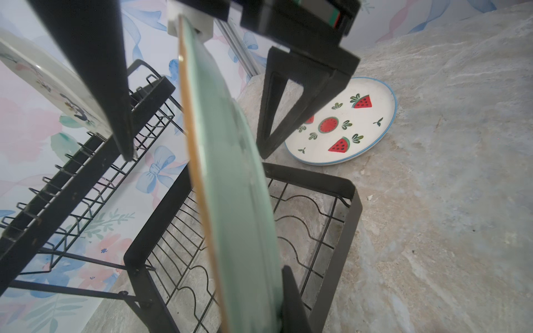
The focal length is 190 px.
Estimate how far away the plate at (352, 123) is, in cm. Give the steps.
Real size ≈ 19.1 cm
Edges: (307, 163), (389, 87)
Size in the image = √((389 − 307)² + (163 − 87)²) = 112 px
Distance = focal length × real size ÷ size in the image = 190 × 19.1 ÷ 112 = 32.4 cm
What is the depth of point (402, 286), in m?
0.20
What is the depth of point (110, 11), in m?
0.05
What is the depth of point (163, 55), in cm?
55.2
